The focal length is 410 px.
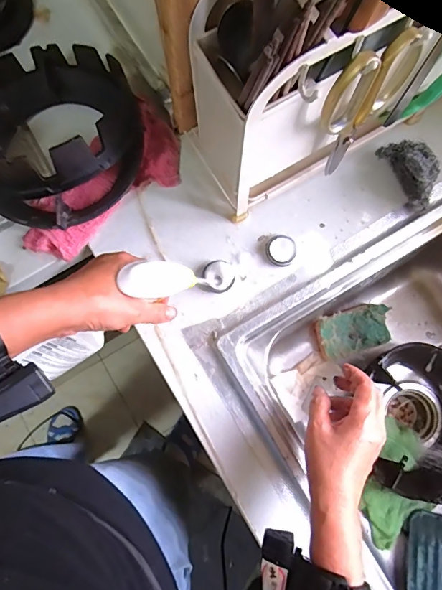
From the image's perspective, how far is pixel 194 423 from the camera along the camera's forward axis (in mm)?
504

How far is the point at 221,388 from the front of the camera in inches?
20.01

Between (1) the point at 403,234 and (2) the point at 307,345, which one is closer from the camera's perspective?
(1) the point at 403,234

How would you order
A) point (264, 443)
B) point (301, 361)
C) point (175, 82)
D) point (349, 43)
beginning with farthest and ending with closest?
point (301, 361) > point (264, 443) > point (175, 82) > point (349, 43)

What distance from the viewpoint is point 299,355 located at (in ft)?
2.248

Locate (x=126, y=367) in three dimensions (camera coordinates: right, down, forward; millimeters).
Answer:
(-298, 228, 1305)

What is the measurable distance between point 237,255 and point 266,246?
40 millimetres

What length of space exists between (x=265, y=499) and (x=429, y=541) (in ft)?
1.104

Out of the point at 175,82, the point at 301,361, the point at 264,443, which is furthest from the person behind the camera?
the point at 301,361

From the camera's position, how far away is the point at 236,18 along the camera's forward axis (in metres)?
0.337

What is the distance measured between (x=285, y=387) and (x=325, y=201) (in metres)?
0.304

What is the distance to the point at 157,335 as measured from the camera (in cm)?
51.8

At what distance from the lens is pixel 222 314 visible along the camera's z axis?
528 mm

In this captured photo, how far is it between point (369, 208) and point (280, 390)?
314mm

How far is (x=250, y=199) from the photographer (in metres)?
0.524

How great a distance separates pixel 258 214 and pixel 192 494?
3.172 feet

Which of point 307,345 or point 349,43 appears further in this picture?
point 307,345

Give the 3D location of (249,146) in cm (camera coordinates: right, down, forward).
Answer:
(2.6, -13.6, 37.7)

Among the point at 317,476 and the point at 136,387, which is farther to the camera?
the point at 136,387

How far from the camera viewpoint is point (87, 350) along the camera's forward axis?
18.03 inches

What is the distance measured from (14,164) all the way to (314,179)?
0.360 m

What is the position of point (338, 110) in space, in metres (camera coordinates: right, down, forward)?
(0.116, -0.182, 0.408)

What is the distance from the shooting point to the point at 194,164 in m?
0.568
